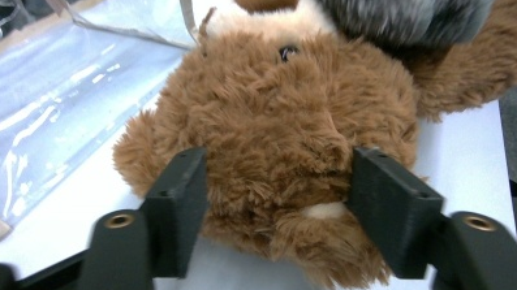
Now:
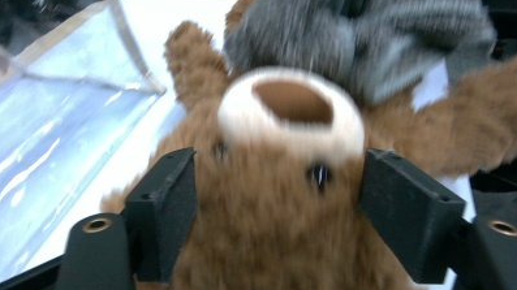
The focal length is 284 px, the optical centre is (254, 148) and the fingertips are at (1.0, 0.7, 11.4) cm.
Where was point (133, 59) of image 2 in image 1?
[184, 11]
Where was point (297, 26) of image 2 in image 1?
out of view
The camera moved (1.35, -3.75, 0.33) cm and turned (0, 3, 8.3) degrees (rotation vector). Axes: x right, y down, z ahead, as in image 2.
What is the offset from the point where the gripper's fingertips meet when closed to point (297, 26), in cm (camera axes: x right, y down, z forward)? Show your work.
Same point in image 1: out of view, so can't triangulate
Estimated depth ≈ 14.8 cm
Right of the camera = (x - centre x) × depth / focal length = (297 - 254) × 14.8 / 284 = 2.2 cm
Down from the camera = (y - centre y) × depth / focal length = (26 - 148) × 14.8 / 284 = -6.4 cm
Offset = (right, down, depth) - fingertips = (2.2, -6.4, 14.8) - (1.0, 0.7, 11.4) = (1.2, -7.1, 3.4) cm
Between the fingers? no
